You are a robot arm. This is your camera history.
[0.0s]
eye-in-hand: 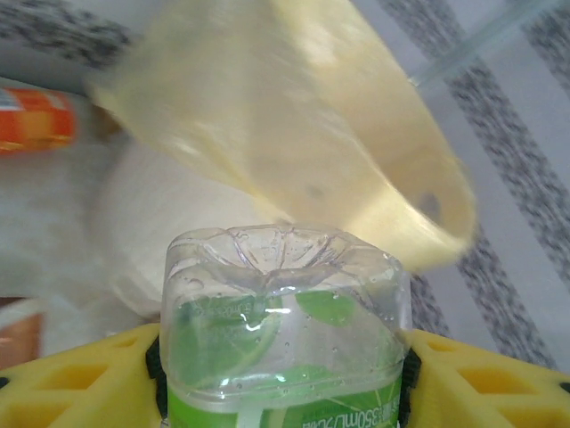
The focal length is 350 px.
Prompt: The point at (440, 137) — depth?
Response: Approx. 361 mm

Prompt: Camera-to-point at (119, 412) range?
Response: Approx. 62 mm

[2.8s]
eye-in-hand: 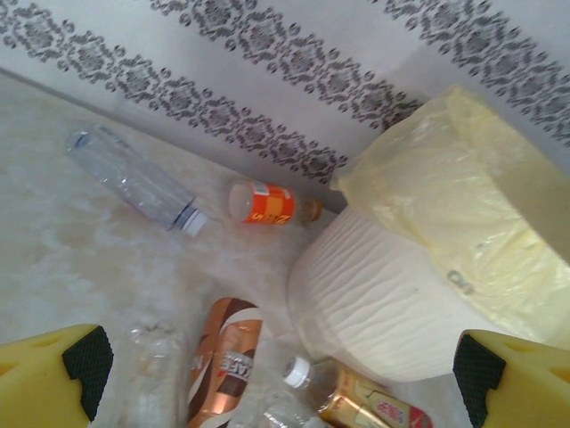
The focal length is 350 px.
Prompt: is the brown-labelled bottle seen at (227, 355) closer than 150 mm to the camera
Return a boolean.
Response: False

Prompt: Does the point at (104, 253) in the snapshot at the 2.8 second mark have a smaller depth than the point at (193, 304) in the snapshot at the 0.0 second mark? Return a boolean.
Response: False

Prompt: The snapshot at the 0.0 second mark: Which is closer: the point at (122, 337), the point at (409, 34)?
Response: The point at (122, 337)

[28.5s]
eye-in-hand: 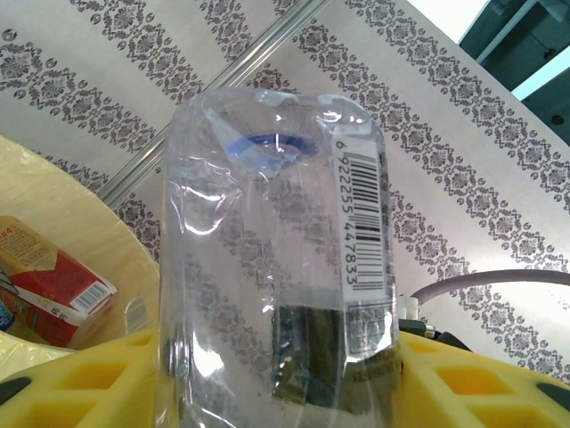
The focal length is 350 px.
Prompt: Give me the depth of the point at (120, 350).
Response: Approx. 75 mm

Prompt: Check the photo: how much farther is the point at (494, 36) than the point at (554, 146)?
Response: Approx. 1565 mm

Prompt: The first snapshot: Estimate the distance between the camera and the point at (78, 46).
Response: Approx. 390 mm

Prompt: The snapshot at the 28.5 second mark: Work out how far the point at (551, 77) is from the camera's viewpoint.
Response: Approx. 2101 mm

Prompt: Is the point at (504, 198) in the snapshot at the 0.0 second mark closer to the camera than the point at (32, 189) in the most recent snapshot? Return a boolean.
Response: False

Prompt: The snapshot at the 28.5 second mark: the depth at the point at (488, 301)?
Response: Approx. 661 mm

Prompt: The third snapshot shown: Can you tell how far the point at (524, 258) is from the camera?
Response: Approx. 661 mm

